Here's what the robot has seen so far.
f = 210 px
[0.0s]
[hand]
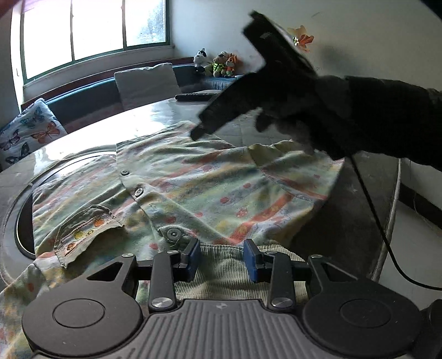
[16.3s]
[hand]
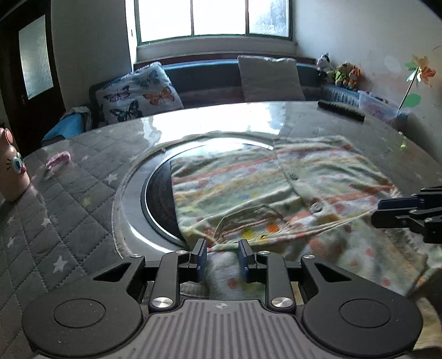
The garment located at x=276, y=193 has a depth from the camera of 24.7 centimeters.
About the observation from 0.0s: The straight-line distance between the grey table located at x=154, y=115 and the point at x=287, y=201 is 42.7 centimeters.
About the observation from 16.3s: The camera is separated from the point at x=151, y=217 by 23.3 centimeters.
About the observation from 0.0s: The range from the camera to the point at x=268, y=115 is 21.2 centimeters.
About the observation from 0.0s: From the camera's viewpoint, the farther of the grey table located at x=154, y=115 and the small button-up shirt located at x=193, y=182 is the grey table.
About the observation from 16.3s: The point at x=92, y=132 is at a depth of 47.0 centimeters.
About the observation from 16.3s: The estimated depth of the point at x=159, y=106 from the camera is 138.2 centimeters.
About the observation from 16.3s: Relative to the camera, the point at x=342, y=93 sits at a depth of 152.9 centimeters.
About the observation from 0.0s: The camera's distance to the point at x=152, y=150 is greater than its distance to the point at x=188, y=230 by 13.8 centimeters.
